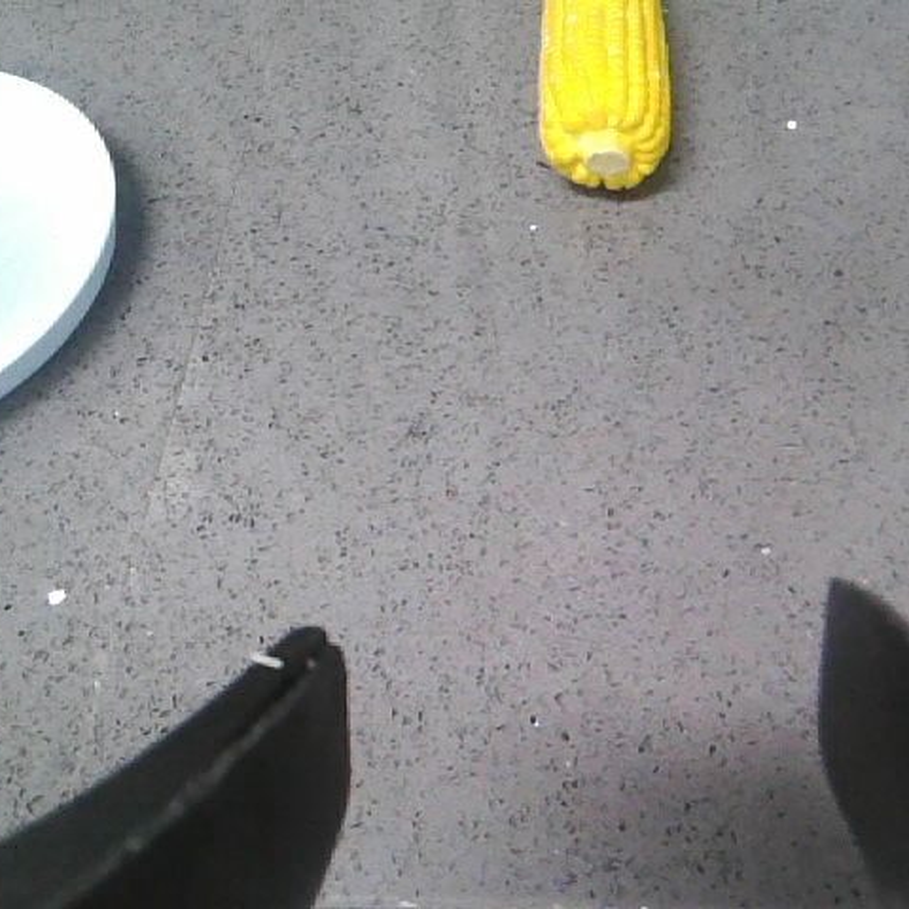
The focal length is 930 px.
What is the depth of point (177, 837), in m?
0.072
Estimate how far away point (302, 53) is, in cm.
41.6
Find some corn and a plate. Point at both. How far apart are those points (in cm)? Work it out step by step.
Corn: at (605, 67), depth ≈ 35.0 cm
Plate: at (40, 160), depth ≈ 37.3 cm
Gap in the image plane ≈ 22.5 cm
Depth gap = 37.3 − 35.0 = 2.3 cm
Total distance = √(gap in the image plane² + depth gap²) = √(22.5² + 2.3²) = 22.6 cm
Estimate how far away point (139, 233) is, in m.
0.363
